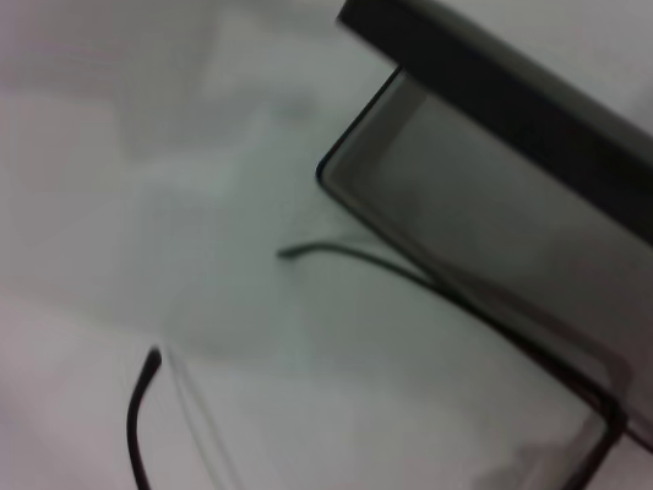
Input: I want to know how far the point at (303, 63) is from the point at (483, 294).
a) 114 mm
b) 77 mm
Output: a
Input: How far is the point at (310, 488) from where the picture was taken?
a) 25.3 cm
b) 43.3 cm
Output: a
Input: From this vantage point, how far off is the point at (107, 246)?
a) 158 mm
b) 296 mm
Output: b
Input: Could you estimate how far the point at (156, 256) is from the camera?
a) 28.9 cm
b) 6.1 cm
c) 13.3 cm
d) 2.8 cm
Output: a
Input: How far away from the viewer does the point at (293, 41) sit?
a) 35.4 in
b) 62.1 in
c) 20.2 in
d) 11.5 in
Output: d
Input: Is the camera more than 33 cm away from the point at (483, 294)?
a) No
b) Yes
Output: a
